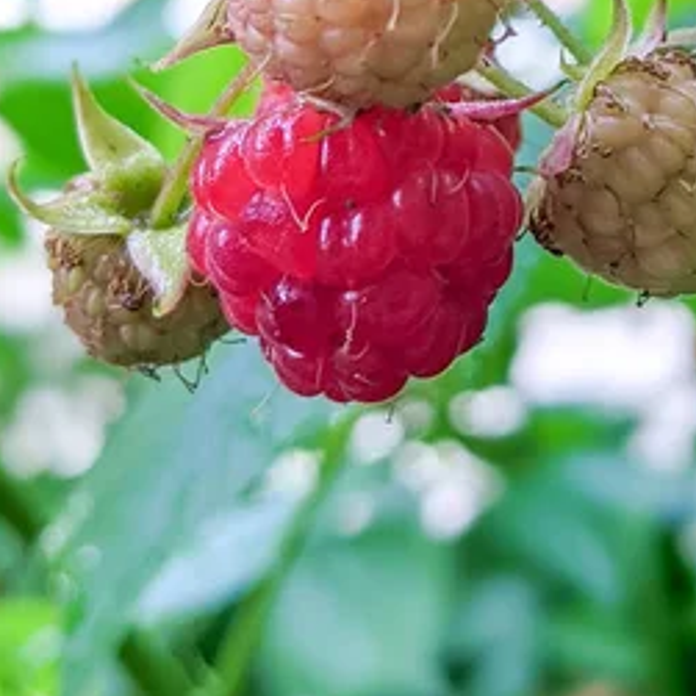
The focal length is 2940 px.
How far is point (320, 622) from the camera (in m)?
0.380
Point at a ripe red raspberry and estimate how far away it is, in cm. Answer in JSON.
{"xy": [356, 239], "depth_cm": 16.4}
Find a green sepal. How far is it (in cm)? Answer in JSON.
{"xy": [115, 151], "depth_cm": 18.4}
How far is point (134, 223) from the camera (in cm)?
18.2
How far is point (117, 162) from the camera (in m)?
0.183
